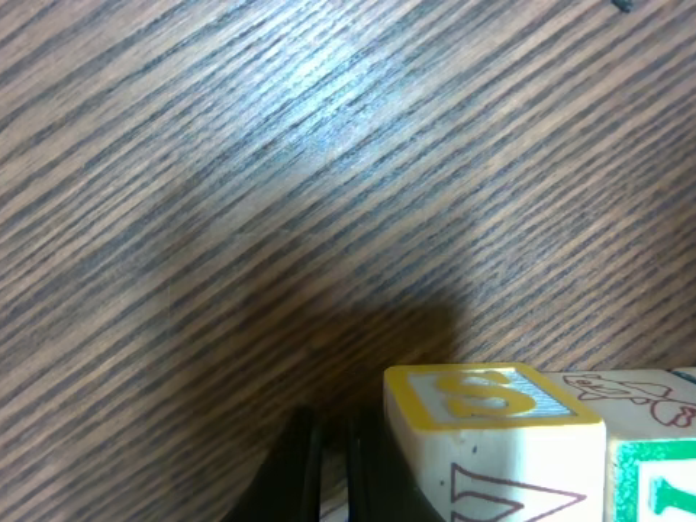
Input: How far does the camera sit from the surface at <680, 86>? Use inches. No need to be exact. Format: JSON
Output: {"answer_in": 4}
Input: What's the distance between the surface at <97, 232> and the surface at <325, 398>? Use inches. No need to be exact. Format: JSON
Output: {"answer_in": 2}
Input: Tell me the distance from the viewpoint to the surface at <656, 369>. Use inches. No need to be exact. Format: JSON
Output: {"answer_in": 4}
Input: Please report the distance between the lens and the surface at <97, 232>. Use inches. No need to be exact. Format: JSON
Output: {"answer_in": 4}
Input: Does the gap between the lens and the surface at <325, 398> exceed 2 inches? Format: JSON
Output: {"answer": true}
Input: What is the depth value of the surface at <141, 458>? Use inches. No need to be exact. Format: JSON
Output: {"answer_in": 4}
